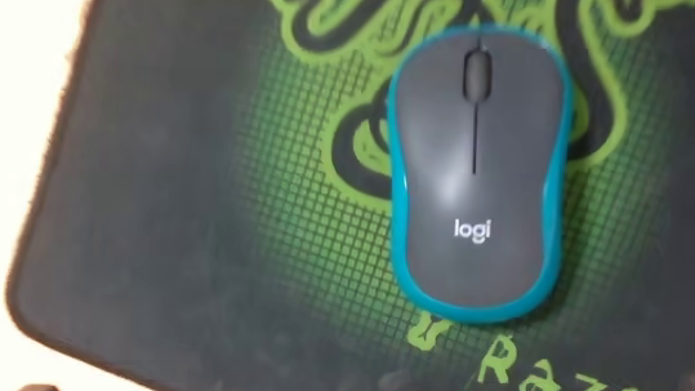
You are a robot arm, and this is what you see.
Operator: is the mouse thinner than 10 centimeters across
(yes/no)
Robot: Yes.
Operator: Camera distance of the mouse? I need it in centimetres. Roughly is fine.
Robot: 25
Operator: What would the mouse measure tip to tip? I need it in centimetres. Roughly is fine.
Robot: 10
